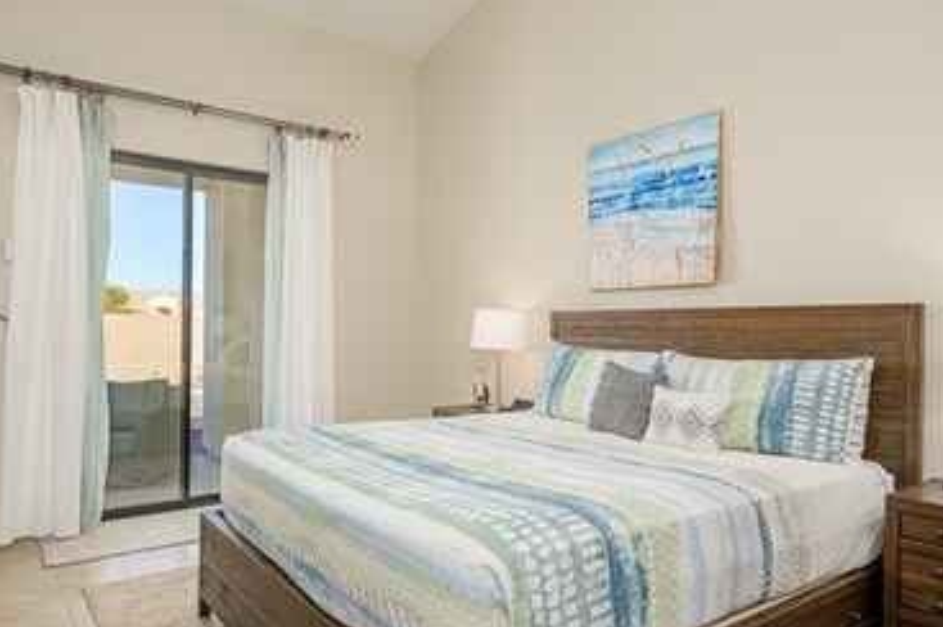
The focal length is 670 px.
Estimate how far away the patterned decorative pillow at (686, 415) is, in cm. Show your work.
Opposite edges: (651, 407), (724, 418)
Physical size ~ 30.1 cm
Size in pixels = sqrt((724 - 651)**2 + (418 - 407)**2) = 74 px
Distance from the camera = focal length * physical size / size in pixels = 670 * 30.1 / 74 = 272.5 cm
